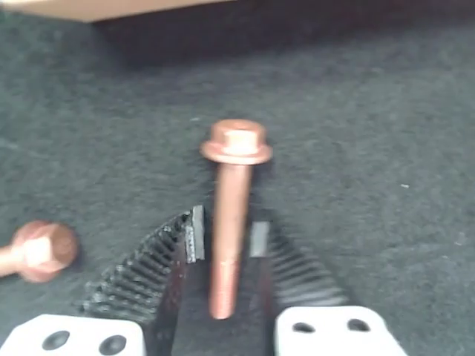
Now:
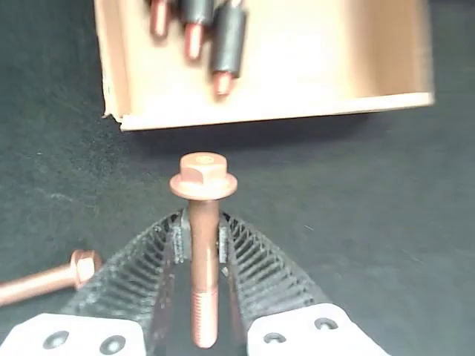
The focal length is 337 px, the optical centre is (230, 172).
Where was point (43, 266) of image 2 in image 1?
out of view
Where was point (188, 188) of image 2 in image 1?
moved
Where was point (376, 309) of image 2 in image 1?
out of view
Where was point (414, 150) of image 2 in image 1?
out of view
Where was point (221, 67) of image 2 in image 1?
out of view
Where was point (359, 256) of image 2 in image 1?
out of view
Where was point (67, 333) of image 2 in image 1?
on the gripper
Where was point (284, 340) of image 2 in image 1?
on the gripper
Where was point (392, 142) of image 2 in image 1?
out of view
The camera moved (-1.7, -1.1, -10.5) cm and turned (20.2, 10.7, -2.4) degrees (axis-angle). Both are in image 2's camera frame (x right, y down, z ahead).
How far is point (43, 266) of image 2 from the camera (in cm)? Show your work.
Match in image 1: out of view, so can't triangulate
Depth ≈ 16.3 cm
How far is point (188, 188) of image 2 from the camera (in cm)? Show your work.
Match in image 1: it moved, so can't triangulate
Depth ≈ 11.4 cm
